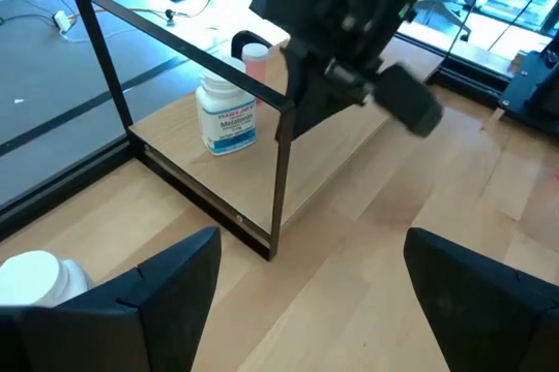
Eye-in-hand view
The black post at (282, 155) is on the left or the right of the end effector?
Answer: left
How far must I translate sideways so my jaws align with the white bottle at (228, 109)? No need to be exact.
Answer: 6 cm left
After a 4.4 cm push forward along its pointing axis, is the end effector still shy of the black post at (282, 155)?
Answer: yes
In the wrist camera's image, what's the vertical gap between the white bottle at (228, 109) and the gripper's pointing direction? No need to be exact.
Answer: 2 cm up
